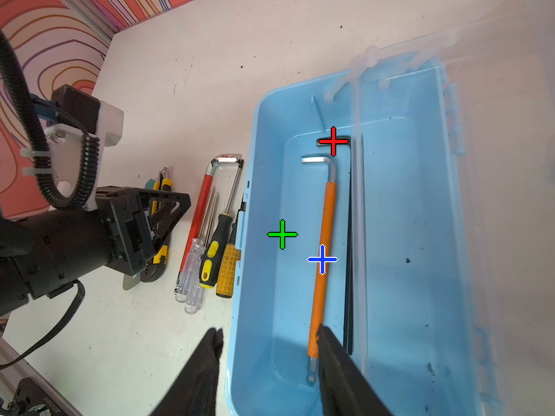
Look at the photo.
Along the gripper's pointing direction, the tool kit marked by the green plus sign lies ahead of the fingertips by sixteen centimetres.
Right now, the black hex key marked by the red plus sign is twenty-two centimetres from the gripper tips.
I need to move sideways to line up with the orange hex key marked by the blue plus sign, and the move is six centimetres right.
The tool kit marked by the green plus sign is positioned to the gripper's right.
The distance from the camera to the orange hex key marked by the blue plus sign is twenty-three centimetres.
